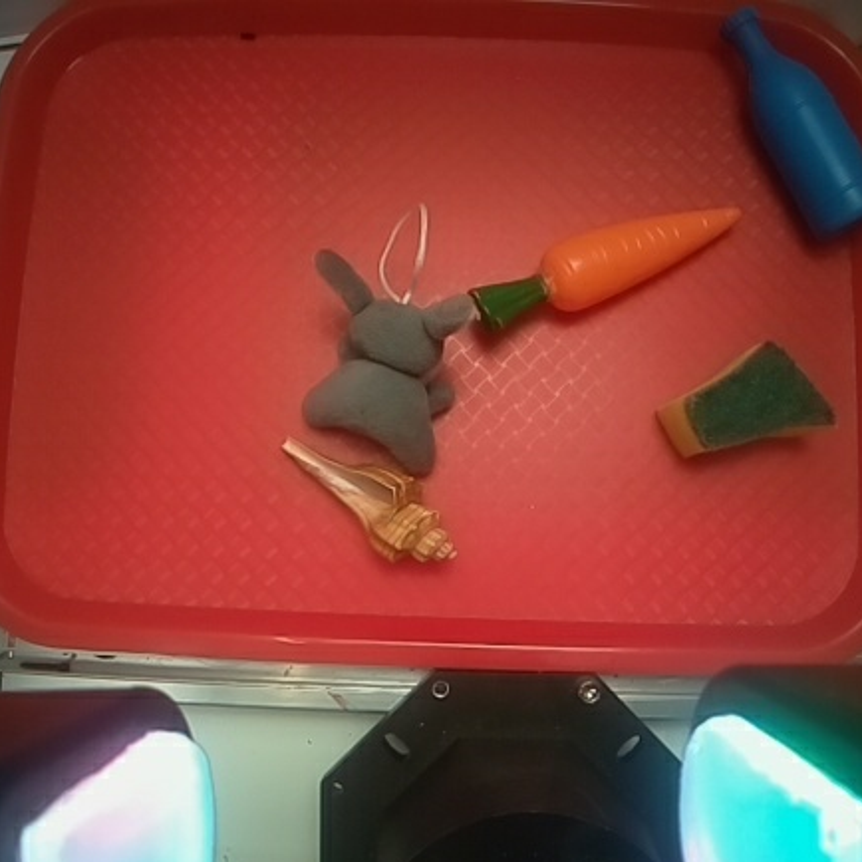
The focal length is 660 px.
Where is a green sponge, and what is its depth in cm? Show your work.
Pixel: (761, 398)
Endpoints: (684, 456), (805, 377)
Size in pixels = sqrt((805 - 684)^2 + (456 - 377)^2) = 145 px
Actual size: about 5.9 cm
Depth = focal length * actual size / size in pixels = 660 * 5.9 / 145 = 26.9 cm
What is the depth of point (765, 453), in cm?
28.7
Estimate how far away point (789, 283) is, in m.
0.292
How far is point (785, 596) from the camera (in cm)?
28.3
